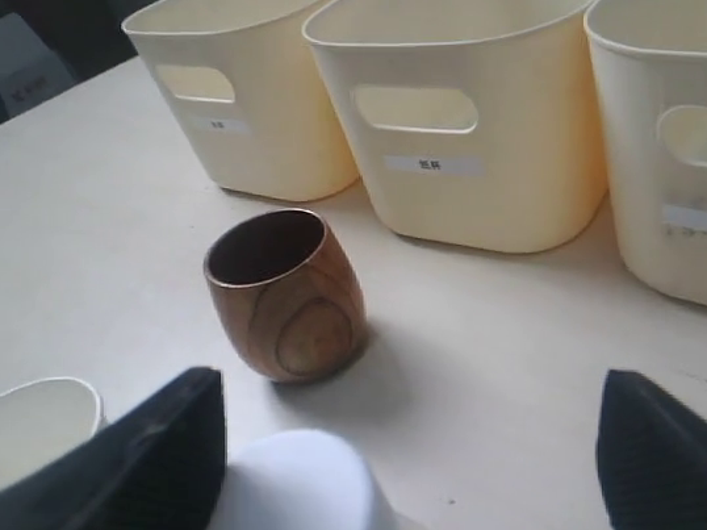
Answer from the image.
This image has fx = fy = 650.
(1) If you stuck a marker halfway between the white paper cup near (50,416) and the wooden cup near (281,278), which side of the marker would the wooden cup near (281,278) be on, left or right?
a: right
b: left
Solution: a
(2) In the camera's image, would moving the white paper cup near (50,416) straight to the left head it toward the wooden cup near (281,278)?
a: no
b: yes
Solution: a
